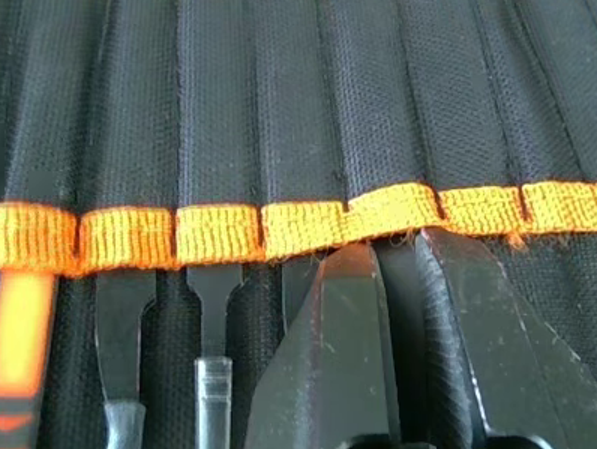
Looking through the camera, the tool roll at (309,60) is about 5in away.
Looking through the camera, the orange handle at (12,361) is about 3in away.
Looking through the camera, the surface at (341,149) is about 4in away.
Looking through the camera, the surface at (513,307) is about 3in away.
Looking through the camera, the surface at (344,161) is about 4in away.
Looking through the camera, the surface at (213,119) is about 4in away.
